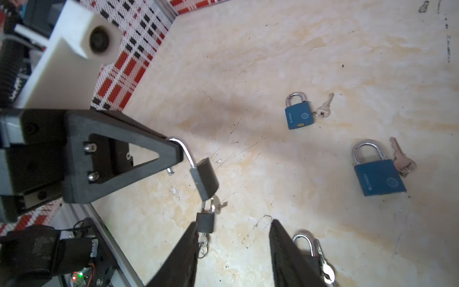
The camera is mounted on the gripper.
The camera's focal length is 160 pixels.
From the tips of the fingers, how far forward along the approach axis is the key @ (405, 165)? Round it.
Estimated 9 centimetres.

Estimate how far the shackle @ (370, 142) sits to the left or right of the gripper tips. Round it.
Looks like 18 centimetres to the right.

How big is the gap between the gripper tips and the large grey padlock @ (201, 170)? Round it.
Close to 5 centimetres.

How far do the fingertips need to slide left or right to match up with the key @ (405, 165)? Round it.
My estimate is 20 centimetres to the right.

